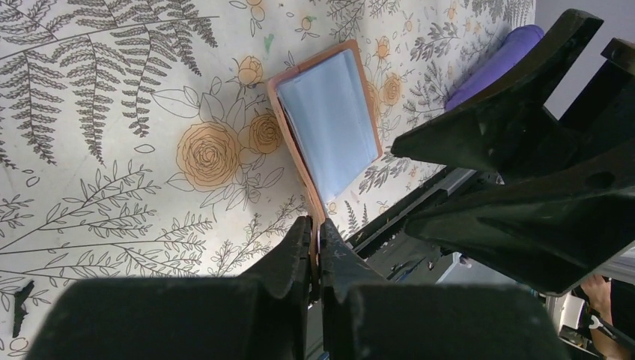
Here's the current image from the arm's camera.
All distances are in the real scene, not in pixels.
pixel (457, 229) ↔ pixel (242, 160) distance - 0.130 meters
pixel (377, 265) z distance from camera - 0.334 meters
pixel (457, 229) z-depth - 0.154 meters
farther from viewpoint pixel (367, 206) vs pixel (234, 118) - pixel (367, 206)
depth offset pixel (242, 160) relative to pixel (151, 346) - 0.174 meters
